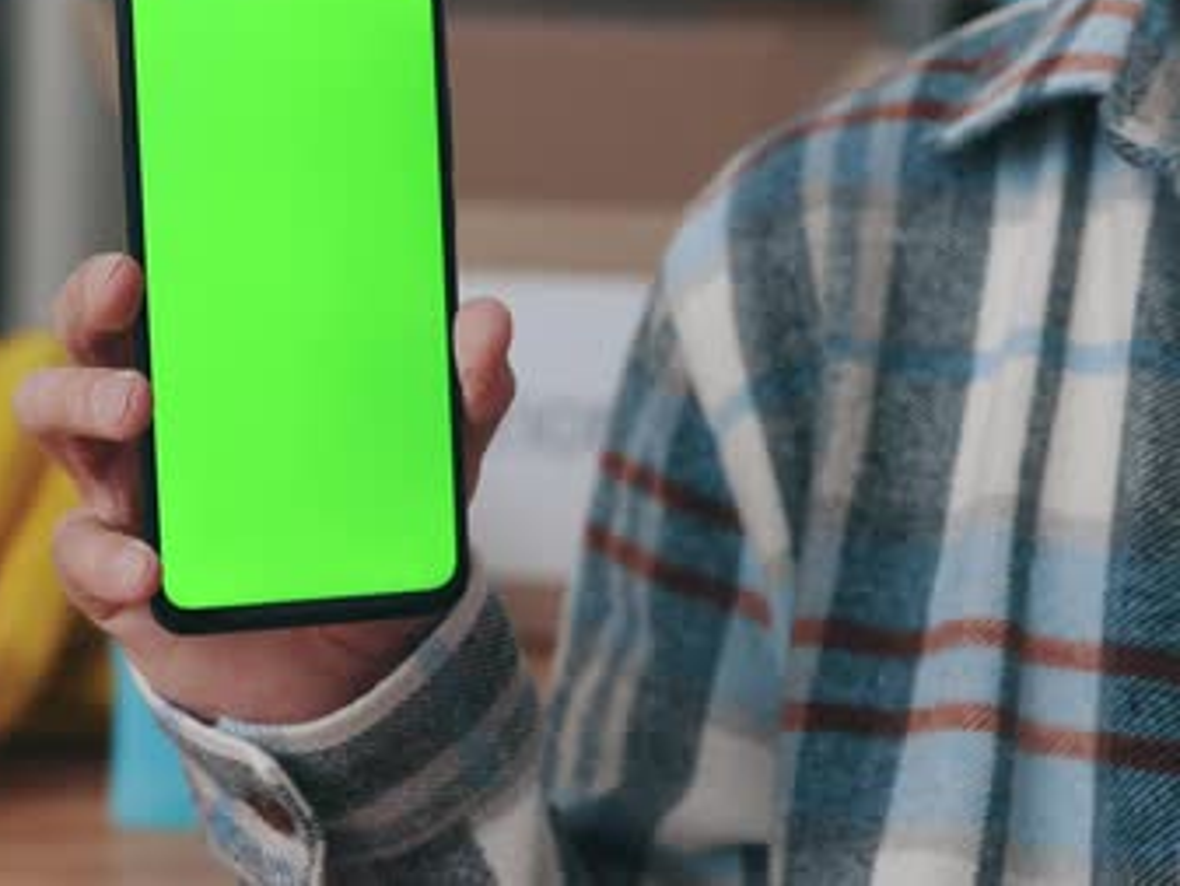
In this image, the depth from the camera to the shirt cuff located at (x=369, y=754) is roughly 39in.
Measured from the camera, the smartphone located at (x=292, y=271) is 37in away.
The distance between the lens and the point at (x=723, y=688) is 42in.
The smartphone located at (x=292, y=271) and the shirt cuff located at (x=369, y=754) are 5in apart.
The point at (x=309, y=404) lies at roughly 37in from the camera.
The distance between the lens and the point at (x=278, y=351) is 37in.
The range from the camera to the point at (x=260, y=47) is 37in.
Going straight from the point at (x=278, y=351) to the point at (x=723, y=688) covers 8in.
